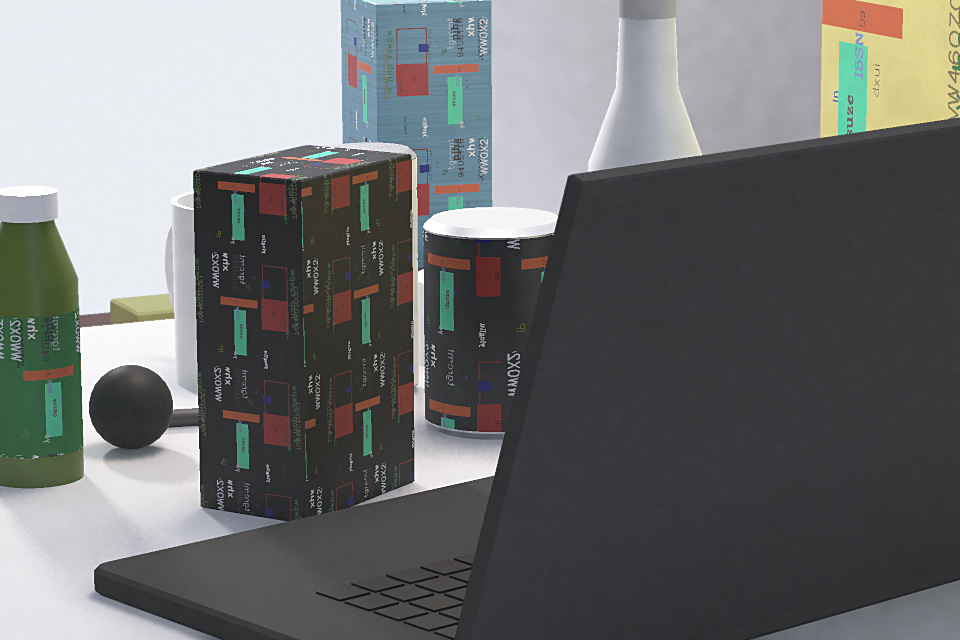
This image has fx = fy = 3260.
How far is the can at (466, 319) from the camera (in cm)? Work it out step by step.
Physical size: about 12.1 cm
Edges: (439, 431), (494, 207)
Size in the image = sqrt((494 - 439)^2 + (431 - 207)^2) = 231 px
Depth = focal length * physical size / size in the image = 3260 * 12.1 / 231 = 170.8 cm
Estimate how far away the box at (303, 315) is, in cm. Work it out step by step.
Physical size: about 18.2 cm
Edges: (302, 146), (306, 516)
Size in the image = sqrt((306 - 302)^2 + (516 - 146)^2) = 370 px
Depth = focal length * physical size / size in the image = 3260 * 18.2 / 370 = 160.4 cm
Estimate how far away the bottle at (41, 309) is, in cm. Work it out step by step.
Physical size: about 14.6 cm
Edges: (41, 487), (42, 187)
Size in the image = sqrt((42 - 41)^2 + (487 - 187)^2) = 300 px
Depth = focal length * physical size / size in the image = 3260 * 14.6 / 300 = 158.7 cm
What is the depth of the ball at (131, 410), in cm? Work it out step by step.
Physical size: about 4.2 cm
Edges: (131, 365), (131, 448)
Size in the image = 448 - 365 = 83 px
Depth = focal length * physical size / size in the image = 3260 * 4.2 / 83 = 165.0 cm
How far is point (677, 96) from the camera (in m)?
1.664
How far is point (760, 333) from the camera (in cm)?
124.0
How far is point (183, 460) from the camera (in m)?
1.635
